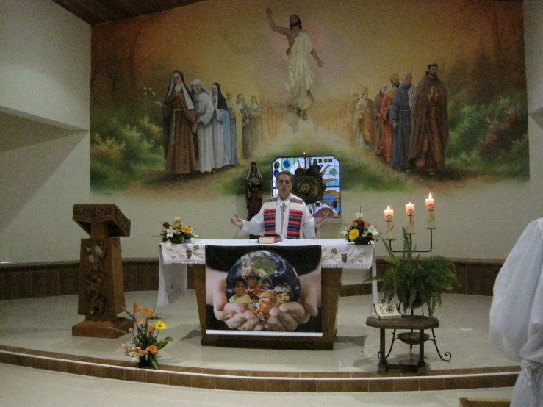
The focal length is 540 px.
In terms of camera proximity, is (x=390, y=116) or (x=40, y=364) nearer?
(x=40, y=364)

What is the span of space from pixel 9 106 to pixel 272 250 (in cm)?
517

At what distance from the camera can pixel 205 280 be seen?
5.55 meters

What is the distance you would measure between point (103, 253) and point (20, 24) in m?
4.53

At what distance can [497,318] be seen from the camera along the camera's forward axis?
1.92 metres

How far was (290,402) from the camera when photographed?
412 centimetres

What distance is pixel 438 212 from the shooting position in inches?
376

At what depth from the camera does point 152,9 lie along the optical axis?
1036cm

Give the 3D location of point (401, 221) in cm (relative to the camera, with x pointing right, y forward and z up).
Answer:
(237, 981, -33)

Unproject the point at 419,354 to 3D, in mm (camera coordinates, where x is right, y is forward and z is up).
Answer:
(1332, 4848, -1361)

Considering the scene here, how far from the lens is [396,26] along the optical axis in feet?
32.1

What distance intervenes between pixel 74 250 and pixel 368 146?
5.82 metres

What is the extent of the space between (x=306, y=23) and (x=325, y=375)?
7.47 m

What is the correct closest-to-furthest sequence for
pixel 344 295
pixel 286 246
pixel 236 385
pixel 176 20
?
pixel 236 385
pixel 286 246
pixel 344 295
pixel 176 20

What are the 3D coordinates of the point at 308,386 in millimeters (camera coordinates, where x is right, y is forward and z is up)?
(297, 4340, -1474)

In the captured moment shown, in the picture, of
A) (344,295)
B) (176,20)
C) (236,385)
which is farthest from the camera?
(176,20)

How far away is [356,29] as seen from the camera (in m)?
9.94

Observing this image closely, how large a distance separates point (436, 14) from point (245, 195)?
475 cm

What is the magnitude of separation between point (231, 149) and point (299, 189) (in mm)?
1566

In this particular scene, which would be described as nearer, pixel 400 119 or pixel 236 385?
pixel 236 385

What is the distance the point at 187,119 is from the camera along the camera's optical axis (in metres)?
10.3

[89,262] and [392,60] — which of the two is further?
[392,60]

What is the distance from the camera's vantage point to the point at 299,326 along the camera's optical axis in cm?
530
